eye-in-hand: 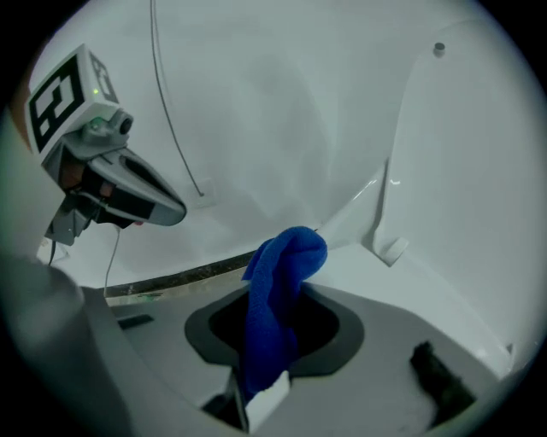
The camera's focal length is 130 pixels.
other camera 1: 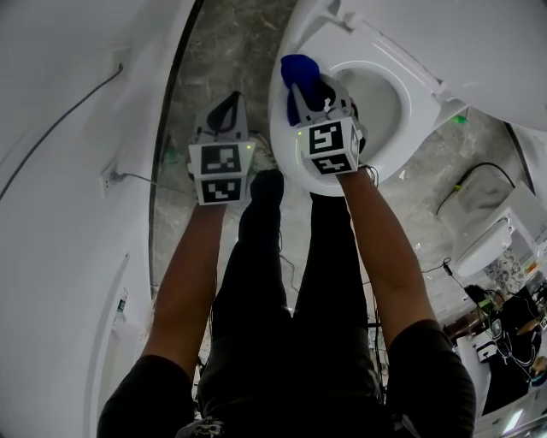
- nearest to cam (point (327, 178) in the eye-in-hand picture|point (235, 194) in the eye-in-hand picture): Point (235, 194) in the eye-in-hand picture.
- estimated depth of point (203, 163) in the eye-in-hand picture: 37.2 cm.
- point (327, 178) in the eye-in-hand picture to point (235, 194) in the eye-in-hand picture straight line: 45.9 cm.
